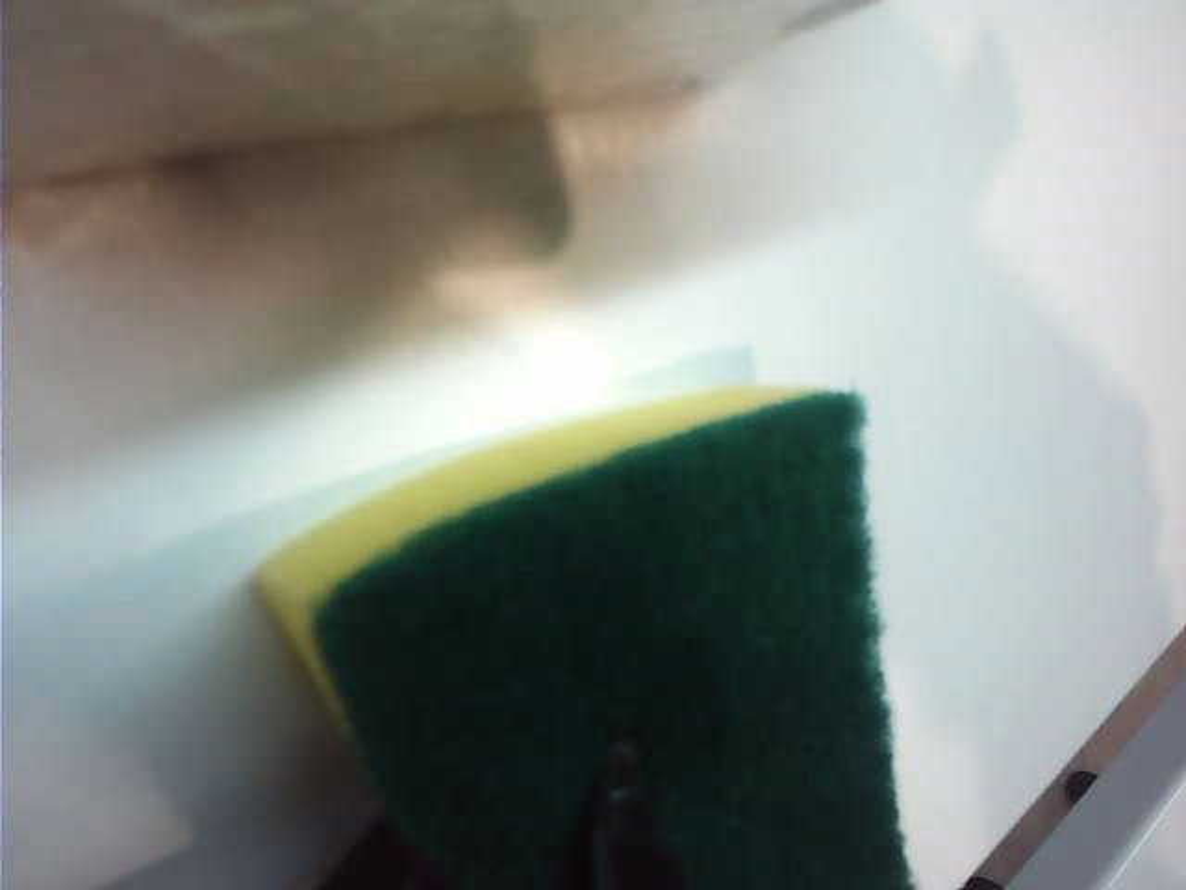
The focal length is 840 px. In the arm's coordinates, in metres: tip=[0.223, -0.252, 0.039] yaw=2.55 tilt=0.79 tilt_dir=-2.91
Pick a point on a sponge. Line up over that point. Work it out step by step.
Sponge: pixel (640, 575)
Spot straight below the gripper: (526, 784)
Gap right in the picture ≈ 0.009 m
Gap up in the picture ≈ 0.024 m
Picture right, in the arm's axes = (cos(yaw), sin(yaw)) = (cos(2.55), sin(2.55)) = (-0.830, 0.558)
Picture up, in the arm's axes = (-sin(yaw), cos(yaw)) = (-0.558, -0.830)
Move = gap right × picture right + gap up × picture up = 0.009 × (-0.830, 0.558) + 0.024 × (-0.558, -0.830) = (-0.021, -0.015) m
New position = tip + move = (0.223, -0.252) + (-0.021, -0.015) = (0.202, -0.267) m
Length of the move = √((-0.021)² + (-0.015)²) = 0.026 m
Lined up before the move (within 0.02 m)? 0.026 ≥ 0.02, so no
